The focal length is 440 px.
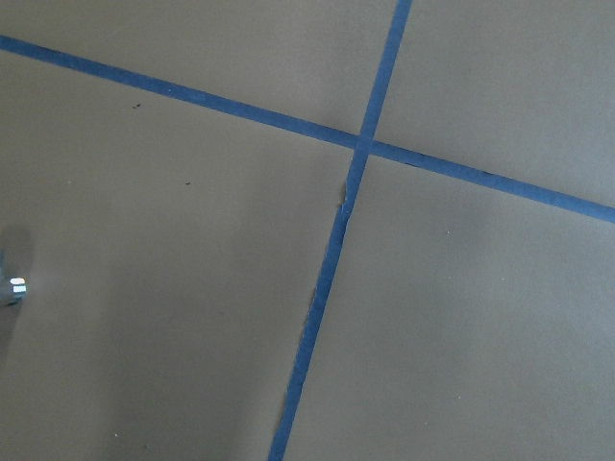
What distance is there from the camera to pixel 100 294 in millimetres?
300

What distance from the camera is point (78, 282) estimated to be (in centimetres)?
30.0

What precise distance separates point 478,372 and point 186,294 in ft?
0.674

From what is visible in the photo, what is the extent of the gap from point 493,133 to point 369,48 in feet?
0.348

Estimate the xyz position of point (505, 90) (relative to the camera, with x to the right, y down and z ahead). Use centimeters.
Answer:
(14.0, -9.9, 31.6)

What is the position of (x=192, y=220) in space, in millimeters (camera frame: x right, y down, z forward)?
(-80, -6, 305)

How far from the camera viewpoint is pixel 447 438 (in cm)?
30.1

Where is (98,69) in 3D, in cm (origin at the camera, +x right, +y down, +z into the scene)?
(-14.6, -11.1, 30.9)

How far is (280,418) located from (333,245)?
0.122 m

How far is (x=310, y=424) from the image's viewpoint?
0.298m

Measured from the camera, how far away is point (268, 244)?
305 mm

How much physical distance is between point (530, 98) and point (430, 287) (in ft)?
0.503

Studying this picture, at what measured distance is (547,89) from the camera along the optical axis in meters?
0.317

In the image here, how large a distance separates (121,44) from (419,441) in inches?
13.46

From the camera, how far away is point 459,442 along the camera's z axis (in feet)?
0.986

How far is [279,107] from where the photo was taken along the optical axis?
0.311 m

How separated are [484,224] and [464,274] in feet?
0.124

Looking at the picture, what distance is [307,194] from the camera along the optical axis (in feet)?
1.010

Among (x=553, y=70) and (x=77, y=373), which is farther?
(x=553, y=70)
